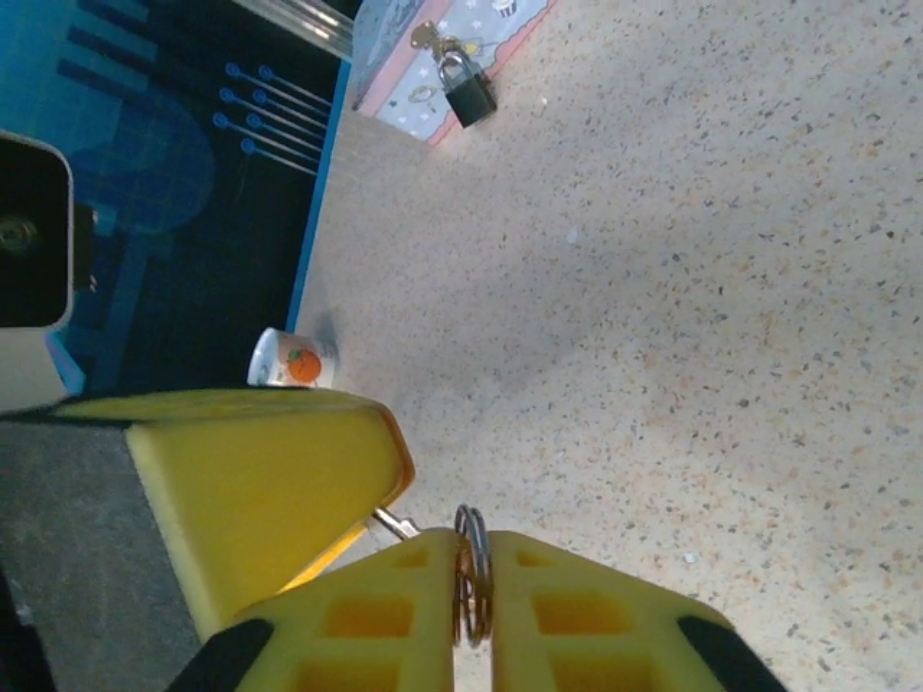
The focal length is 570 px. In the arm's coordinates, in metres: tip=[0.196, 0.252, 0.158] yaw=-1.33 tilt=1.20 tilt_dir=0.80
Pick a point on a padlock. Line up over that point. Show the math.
Padlock: at (472, 101)
Where the gripper would land: (860, 586)
Gap right in the image ≈ -0.150 m
Gap up in the image ≈ 0.334 m
Image right, in the arm's axes = (cos(yaw), sin(yaw)) = (cos(-1.33), sin(-1.33)) = (0.238, -0.971)
Image up, in the arm's axes = (-sin(yaw), cos(yaw)) = (0.971, 0.238)
Move = gap right × image right + gap up × image up = -0.150 × (0.238, -0.971) + 0.334 × (0.971, 0.238) = (0.289, 0.225) m
Goal = tip + move = (0.196, 0.252) + (0.289, 0.225) = (0.485, 0.477) m
Distance to move = √(0.289² + 0.225²) = 0.366 m
Lined up before the move (within 0.02 m)? 0.366 ≥ 0.02, so no
